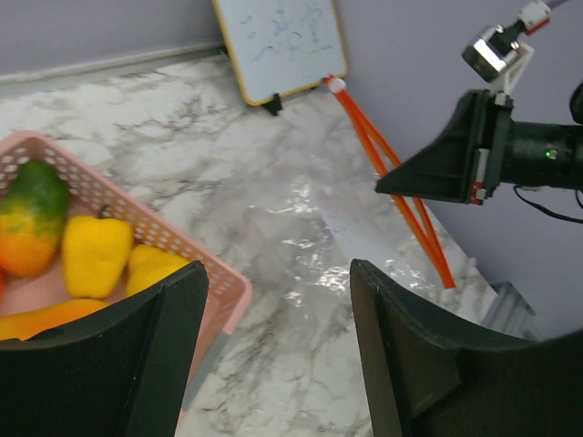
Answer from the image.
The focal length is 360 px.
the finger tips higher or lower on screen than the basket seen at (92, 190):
lower
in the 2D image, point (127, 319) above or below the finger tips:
below
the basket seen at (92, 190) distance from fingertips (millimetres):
336
